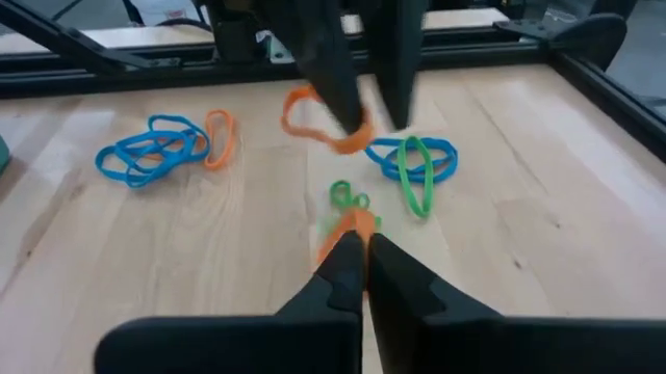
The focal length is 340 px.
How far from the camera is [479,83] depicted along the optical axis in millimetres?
376

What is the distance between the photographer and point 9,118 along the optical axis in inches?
13.43

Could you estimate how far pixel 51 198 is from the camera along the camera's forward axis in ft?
0.862

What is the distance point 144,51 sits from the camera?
395 millimetres

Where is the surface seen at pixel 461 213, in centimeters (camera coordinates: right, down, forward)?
(9.3, 1.8, 24.6)

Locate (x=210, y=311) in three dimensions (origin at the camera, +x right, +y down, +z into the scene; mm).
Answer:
(-72, 72, 197)

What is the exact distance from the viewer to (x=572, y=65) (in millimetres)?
371

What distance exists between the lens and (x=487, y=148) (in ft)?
0.974

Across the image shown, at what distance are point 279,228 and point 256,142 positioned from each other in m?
0.102

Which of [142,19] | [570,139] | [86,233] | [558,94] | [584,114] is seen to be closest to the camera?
[86,233]

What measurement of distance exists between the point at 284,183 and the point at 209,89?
17.9 cm

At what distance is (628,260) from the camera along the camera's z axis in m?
0.216

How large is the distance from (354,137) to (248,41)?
0.936 feet

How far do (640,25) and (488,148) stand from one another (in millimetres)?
3238

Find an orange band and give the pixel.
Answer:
[349,224]

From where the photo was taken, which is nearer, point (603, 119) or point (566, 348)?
point (566, 348)

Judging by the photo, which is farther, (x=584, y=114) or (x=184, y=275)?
(x=584, y=114)

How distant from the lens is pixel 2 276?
21.5cm
